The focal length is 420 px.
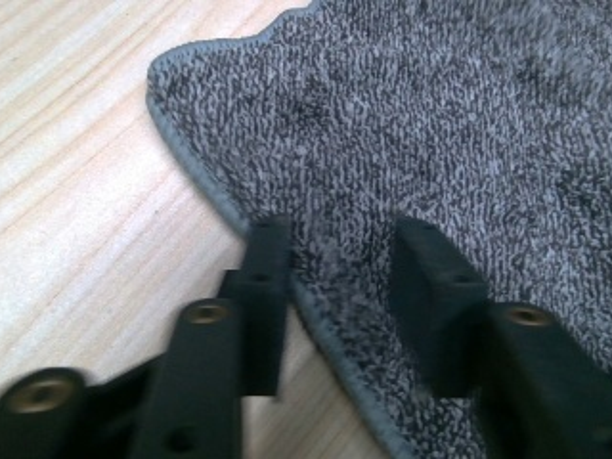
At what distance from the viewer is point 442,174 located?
10.5 cm

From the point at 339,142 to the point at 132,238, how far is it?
0.204 ft

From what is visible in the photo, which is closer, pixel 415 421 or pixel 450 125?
pixel 415 421

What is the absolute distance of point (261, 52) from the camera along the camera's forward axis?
11.8 cm

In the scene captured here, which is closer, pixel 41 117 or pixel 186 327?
pixel 186 327

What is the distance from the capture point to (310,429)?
103mm

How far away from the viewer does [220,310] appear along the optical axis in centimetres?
6.8

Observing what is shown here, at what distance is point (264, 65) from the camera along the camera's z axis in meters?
0.115

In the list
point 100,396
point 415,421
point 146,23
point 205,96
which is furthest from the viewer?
point 146,23

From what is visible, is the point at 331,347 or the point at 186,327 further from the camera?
the point at 331,347

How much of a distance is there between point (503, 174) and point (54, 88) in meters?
0.133

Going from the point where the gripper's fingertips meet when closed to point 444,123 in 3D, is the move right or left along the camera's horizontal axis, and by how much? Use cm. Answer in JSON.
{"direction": "right", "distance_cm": 2.8}

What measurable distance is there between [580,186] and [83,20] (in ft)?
0.514

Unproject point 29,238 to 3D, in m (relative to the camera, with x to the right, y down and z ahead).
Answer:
(-0.076, 0.002, 0.113)

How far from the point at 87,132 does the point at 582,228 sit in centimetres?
13.8

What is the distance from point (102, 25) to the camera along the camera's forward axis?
0.135 metres

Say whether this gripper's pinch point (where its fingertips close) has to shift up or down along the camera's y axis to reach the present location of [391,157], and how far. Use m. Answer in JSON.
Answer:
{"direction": "up", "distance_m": 0.026}

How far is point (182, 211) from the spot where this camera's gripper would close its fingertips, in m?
0.047

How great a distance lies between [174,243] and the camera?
0.378 ft

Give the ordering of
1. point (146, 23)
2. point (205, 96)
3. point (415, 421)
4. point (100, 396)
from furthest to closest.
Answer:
point (146, 23) → point (205, 96) → point (415, 421) → point (100, 396)

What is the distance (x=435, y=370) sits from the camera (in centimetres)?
7.7

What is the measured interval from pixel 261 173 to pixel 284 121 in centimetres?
1.7

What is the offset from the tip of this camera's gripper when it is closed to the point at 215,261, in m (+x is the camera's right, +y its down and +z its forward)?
(-0.035, 0.001, 0.001)

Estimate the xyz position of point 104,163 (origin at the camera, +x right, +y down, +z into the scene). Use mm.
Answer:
(-59, -19, 121)

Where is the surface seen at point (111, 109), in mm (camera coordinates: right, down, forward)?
(-59, -36, 126)

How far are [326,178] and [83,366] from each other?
3.05 inches

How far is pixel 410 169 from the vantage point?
10.5 centimetres
